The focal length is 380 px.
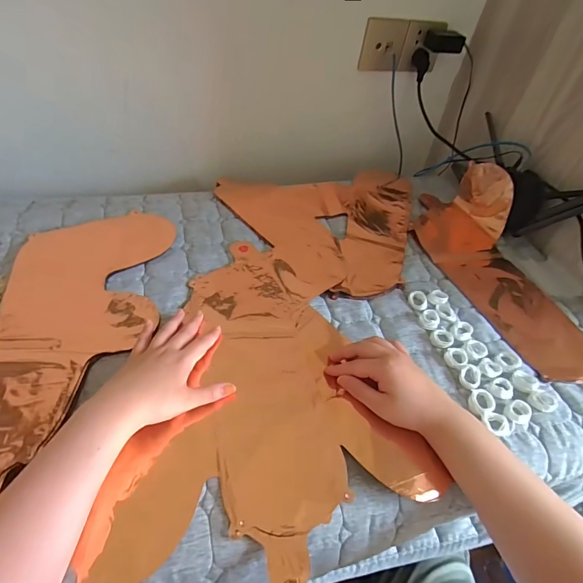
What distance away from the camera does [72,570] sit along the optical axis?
0.333 metres

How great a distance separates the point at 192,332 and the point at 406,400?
0.903ft

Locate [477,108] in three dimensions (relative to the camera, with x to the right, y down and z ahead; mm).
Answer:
(382, -376, 778)

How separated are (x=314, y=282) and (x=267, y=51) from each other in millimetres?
518

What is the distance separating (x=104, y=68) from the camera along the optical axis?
702 mm

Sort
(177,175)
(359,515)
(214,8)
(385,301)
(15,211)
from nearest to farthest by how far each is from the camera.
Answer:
(359,515)
(385,301)
(15,211)
(214,8)
(177,175)

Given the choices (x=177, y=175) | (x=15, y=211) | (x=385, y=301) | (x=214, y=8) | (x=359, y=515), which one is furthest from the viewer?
(x=177, y=175)

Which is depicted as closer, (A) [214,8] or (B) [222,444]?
(B) [222,444]

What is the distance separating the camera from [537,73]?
0.647 m

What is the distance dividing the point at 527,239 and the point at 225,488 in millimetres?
678

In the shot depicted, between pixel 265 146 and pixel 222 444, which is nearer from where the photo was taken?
pixel 222 444

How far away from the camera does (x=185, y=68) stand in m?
0.759

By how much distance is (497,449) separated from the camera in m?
0.398

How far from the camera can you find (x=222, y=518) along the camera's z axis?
37.4cm

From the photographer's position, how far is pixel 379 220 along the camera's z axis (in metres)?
0.701

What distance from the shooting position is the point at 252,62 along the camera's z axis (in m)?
0.782

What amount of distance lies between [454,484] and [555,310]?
13.53 inches

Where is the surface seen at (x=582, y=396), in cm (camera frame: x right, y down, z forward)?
(37.7, 13.6, 49.1)

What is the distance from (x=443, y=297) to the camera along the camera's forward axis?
22.90 inches

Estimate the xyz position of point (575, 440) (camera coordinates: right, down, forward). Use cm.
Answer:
(34.4, 18.1, 45.9)

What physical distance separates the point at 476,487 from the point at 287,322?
29.2cm

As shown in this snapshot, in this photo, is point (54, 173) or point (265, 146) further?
point (265, 146)

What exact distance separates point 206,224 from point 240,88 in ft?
1.135
